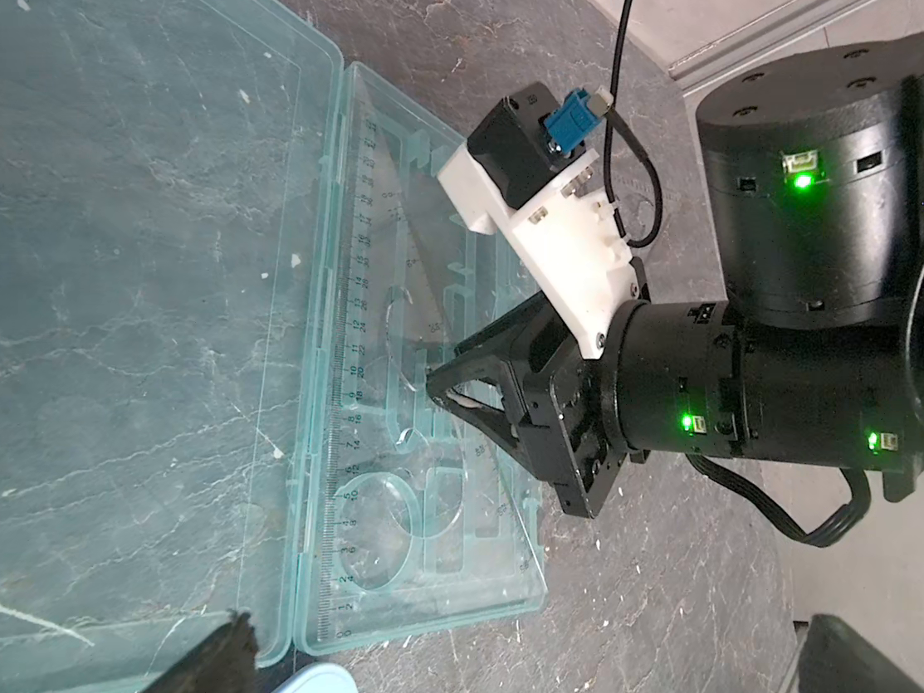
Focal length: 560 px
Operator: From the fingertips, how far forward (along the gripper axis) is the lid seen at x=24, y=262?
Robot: The lid seen at x=24, y=262: 10.0 cm.
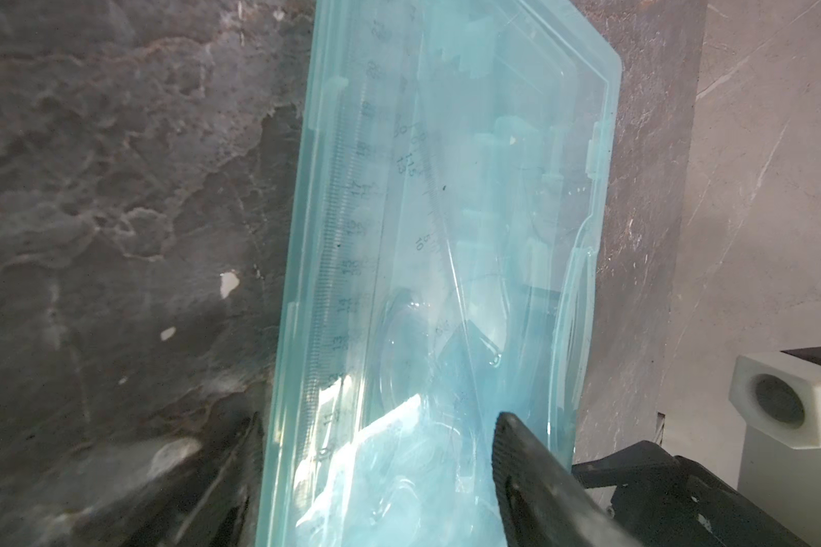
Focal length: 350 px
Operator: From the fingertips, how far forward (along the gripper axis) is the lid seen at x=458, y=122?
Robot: The lid seen at x=458, y=122: 7.5 cm.
